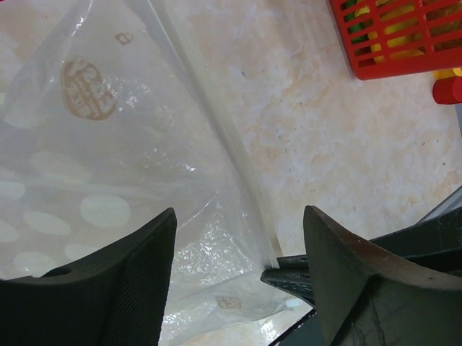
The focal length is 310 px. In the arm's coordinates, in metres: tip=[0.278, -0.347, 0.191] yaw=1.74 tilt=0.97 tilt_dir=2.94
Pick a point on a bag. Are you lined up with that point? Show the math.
Bag: at (75, 180)
Going straight down, the gripper lands at: (158, 194)
Gap right in the picture ≈ -0.072 m
Gap up in the picture ≈ 0.014 m
Picture right, in the arm's axes = (cos(yaw), sin(yaw)) = (cos(1.74), sin(1.74)) = (-0.168, 0.986)
Picture up, in the arm's axes = (-sin(yaw), cos(yaw)) = (-0.986, -0.168)
Move = gap right * picture right + gap up * picture up = -0.072 * (-0.168, 0.986) + 0.014 * (-0.986, -0.168) = (-0.002, -0.073) m
New position = tip + move = (0.278, -0.347) + (-0.002, -0.073) = (0.276, -0.420) m
Distance to move = sqrt((-0.002)^2 + (-0.073)^2) = 0.073 m
Lined up (within 0.02 m)? 0.073 >= 0.02, so no
